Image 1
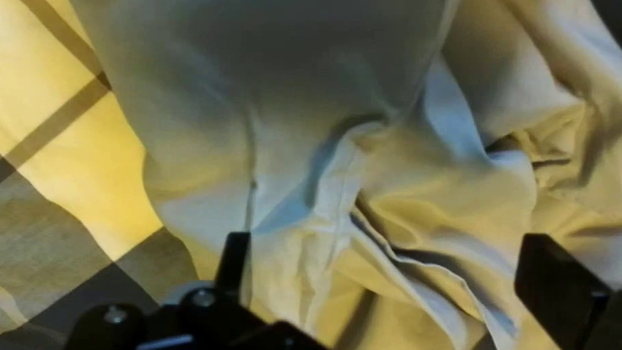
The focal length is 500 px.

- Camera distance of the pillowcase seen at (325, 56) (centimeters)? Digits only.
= 18.5
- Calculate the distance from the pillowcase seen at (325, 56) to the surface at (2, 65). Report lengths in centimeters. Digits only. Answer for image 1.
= 16.2
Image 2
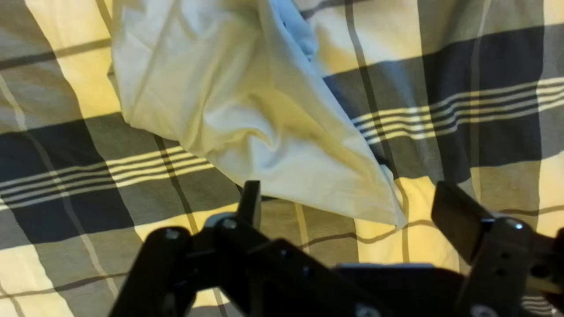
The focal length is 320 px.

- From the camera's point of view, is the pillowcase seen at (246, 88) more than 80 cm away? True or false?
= false
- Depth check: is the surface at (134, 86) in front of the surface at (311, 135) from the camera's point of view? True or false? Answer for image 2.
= true
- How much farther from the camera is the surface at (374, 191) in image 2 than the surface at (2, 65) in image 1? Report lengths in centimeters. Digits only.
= 16.6
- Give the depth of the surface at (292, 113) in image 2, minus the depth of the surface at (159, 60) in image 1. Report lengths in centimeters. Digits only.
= 17.1
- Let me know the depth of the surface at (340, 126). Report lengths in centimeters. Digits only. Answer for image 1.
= 20.0
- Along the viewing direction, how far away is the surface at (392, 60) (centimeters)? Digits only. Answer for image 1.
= 18.0
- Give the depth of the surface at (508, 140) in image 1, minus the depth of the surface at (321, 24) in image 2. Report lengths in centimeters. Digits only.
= -13.6
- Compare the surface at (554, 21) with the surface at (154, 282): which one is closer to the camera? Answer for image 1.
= surface at (554, 21)
